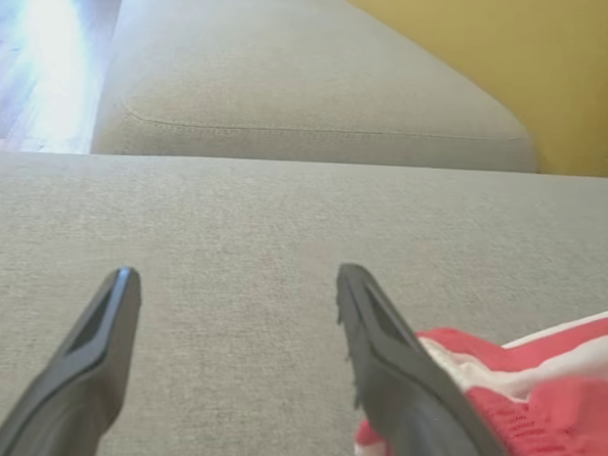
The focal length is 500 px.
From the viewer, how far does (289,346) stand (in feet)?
0.747

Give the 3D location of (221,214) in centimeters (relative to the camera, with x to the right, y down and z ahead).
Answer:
(-5.3, -0.9, 31.5)

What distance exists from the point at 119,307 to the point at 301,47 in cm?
71.3

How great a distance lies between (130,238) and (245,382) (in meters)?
0.118

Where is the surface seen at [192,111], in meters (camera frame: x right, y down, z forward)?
(-0.125, -0.131, 0.552)

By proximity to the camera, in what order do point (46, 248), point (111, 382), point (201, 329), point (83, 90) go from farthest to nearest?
point (83, 90), point (46, 248), point (201, 329), point (111, 382)

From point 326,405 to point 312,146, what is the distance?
0.414 m

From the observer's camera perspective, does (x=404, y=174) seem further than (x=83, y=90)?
No

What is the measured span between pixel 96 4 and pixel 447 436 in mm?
2794

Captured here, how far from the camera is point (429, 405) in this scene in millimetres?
78

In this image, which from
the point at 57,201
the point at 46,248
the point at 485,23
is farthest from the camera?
the point at 485,23

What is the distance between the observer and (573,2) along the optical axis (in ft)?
2.289

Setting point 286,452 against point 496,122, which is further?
point 496,122

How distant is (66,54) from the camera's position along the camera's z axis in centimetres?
170.6

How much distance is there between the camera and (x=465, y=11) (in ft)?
3.001

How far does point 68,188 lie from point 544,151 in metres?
0.649

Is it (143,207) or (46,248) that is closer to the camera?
(46,248)

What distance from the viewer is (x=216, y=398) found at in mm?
198

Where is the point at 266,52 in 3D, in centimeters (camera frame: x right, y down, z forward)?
(-5.3, -24.4, 69.9)

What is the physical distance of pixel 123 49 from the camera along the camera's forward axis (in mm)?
713

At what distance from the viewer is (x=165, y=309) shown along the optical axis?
0.232 meters

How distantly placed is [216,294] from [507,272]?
173 millimetres

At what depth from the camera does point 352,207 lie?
1.157ft
